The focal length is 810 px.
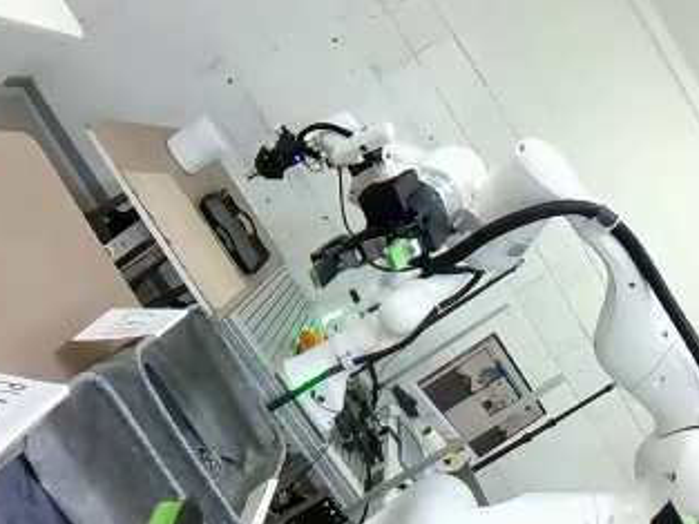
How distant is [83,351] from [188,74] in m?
2.932

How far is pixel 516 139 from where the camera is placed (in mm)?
3536

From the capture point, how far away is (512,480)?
3.574 meters

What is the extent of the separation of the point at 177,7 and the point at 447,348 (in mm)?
1972

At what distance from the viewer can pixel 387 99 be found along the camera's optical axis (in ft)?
11.732

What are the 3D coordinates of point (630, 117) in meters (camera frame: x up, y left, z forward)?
(0.669, -1.261, 3.471)

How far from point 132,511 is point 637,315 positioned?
56.3 centimetres

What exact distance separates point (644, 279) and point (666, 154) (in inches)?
114.67

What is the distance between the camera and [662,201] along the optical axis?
137.36 inches

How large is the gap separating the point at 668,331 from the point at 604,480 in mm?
2983

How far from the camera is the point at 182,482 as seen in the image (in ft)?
2.689

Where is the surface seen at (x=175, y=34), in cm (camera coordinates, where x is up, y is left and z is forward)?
(106.6, 80.1, 361.2)

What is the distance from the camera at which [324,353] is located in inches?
80.10

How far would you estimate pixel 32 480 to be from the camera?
660 mm

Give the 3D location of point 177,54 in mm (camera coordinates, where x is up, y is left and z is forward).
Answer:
(972, 791, 3630)

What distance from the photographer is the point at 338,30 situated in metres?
3.553

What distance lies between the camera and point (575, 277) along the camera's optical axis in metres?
3.474
